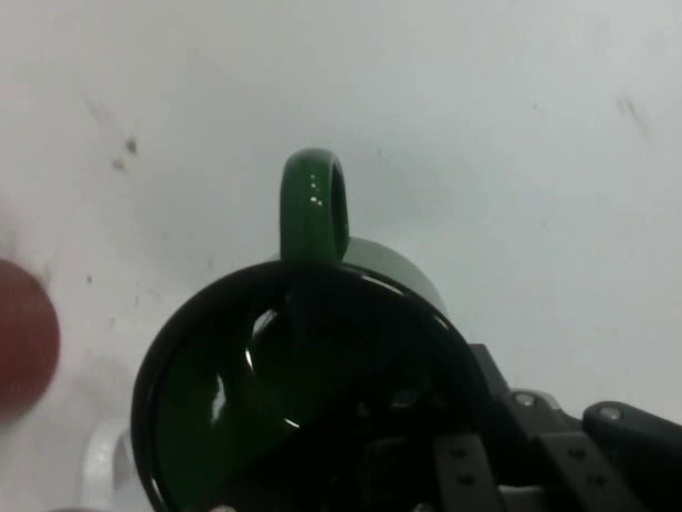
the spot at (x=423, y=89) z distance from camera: 32.4 cm.
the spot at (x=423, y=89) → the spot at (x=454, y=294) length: 10.1 cm.
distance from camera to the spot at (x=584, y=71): 31.5 cm.
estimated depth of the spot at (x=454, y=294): 32.0 cm.
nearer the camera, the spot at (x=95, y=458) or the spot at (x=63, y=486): The spot at (x=95, y=458).
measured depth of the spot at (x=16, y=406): 33.0 cm.
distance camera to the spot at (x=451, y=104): 32.3 cm.
